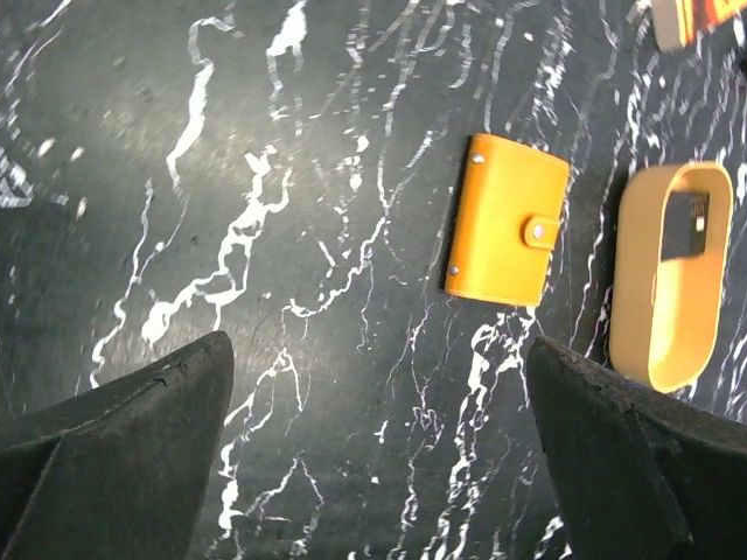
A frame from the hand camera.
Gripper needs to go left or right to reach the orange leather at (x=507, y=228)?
Relative to the gripper, the orange leather at (x=507, y=228) is on the right.

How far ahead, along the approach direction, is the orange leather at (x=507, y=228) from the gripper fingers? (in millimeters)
In the gripper's forward direction, the gap from the tips to the orange leather at (x=507, y=228) measures 159 mm.

